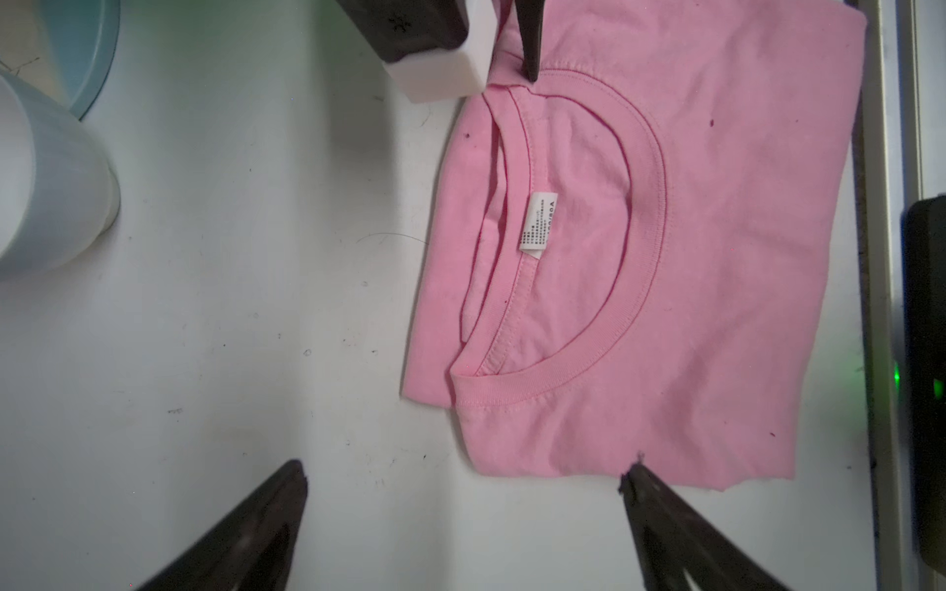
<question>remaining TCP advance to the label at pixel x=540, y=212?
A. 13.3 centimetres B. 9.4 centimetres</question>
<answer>A. 13.3 centimetres</answer>
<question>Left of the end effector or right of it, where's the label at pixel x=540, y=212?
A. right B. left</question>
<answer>A. right</answer>
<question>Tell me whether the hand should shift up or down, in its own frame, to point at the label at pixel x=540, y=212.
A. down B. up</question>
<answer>B. up</answer>
